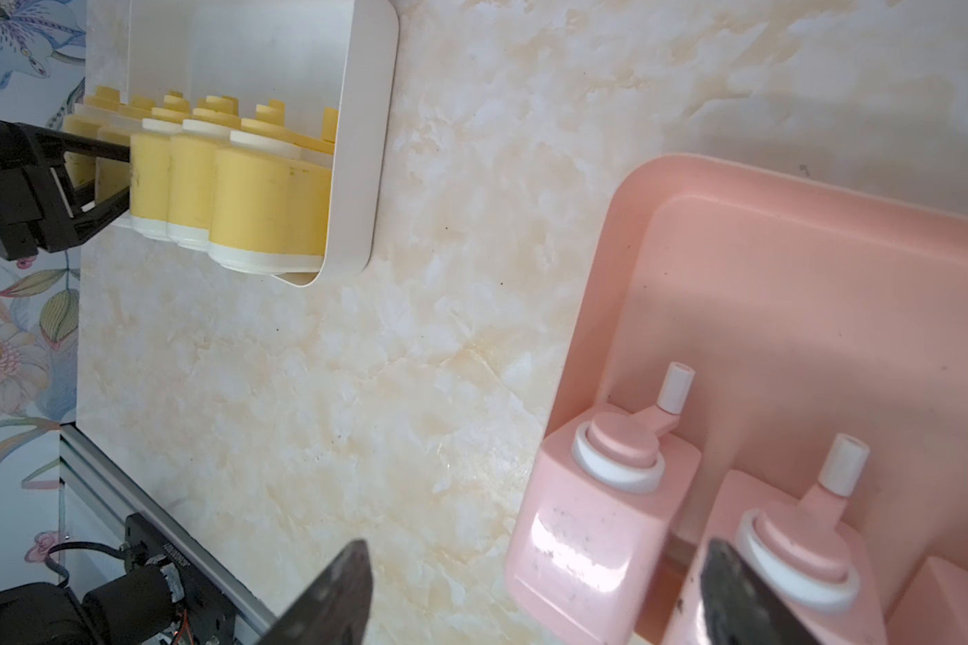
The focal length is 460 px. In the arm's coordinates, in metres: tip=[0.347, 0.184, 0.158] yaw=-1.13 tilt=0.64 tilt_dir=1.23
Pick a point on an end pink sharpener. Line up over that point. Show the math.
End pink sharpener: at (612, 469)
Spot straight below the gripper: (640, 458)
Error right in the image ≈ -0.008 m
Error up in the image ≈ -0.004 m
Image right, in the arm's axes = (cos(yaw), sin(yaw)) = (cos(-1.13), sin(-1.13)) = (0.427, -0.904)
Image up, in the arm's axes = (-sin(yaw), cos(yaw)) = (0.904, 0.427)
Move = error right * image right + error up * image up = -0.008 * (0.427, -0.904) + (-0.004) * (0.904, 0.427) = (-0.007, 0.006) m
Goal = tip + move = (0.347, 0.184) + (-0.007, 0.006) = (0.340, 0.190) m
Distance to move = sqrt((-0.007)^2 + 0.006^2) = 0.009 m
Lined up before the move (within 0.02 m)? 0.009 < 0.02, so yes
